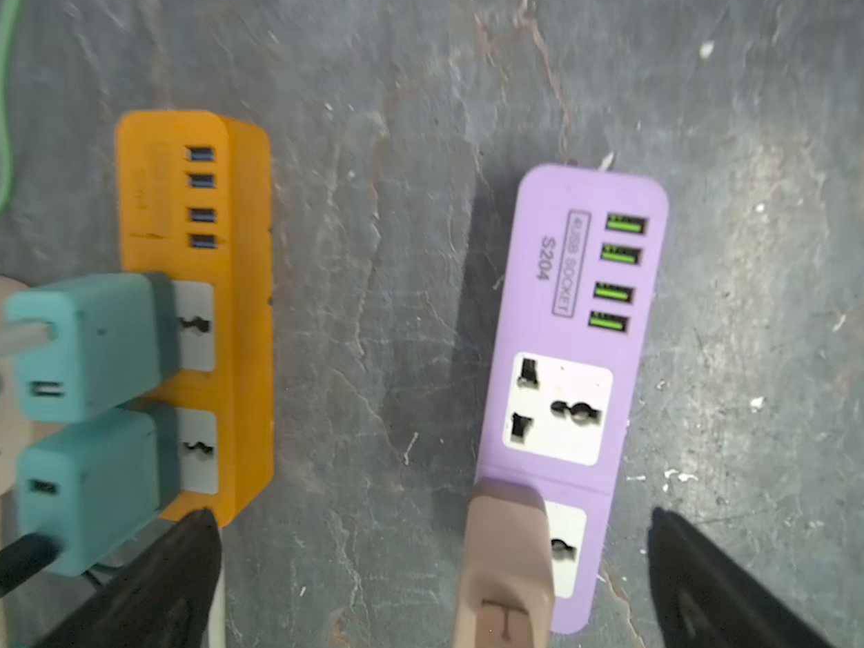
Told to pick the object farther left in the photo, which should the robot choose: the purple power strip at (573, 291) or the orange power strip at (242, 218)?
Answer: the orange power strip
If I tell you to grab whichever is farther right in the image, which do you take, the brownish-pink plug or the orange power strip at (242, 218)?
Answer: the brownish-pink plug
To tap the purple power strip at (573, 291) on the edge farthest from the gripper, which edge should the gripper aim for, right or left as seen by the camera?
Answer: right
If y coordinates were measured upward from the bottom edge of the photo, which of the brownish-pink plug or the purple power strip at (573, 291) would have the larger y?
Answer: the purple power strip
